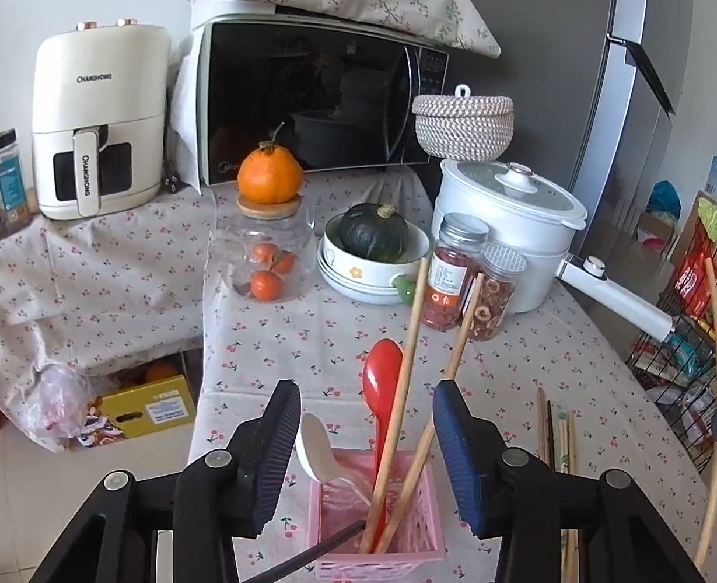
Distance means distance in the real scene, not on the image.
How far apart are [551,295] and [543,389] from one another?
24.5 cm

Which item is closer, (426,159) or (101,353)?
(101,353)

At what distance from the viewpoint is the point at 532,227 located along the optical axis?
1.370ft

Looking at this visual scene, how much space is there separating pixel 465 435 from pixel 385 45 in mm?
615

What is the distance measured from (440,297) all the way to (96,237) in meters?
0.511

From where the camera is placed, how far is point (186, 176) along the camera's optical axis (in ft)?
1.729

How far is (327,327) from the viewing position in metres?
0.452

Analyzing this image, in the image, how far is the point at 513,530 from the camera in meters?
0.053

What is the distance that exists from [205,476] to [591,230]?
31.70 inches

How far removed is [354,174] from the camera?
685mm

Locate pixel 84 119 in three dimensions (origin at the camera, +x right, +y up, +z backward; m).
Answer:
(-0.381, 0.239, -0.344)

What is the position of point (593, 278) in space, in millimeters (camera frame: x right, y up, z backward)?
(344, 20, -443)

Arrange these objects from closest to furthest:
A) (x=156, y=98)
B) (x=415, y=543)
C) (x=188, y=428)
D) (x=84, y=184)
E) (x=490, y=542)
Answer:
(x=415, y=543)
(x=490, y=542)
(x=84, y=184)
(x=156, y=98)
(x=188, y=428)

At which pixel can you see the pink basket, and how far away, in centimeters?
[377,512], 20.0 centimeters

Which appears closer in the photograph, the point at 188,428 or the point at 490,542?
the point at 490,542

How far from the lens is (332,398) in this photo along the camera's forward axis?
365 mm

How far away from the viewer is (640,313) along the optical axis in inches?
15.80

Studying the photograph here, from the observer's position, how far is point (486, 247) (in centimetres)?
43.4
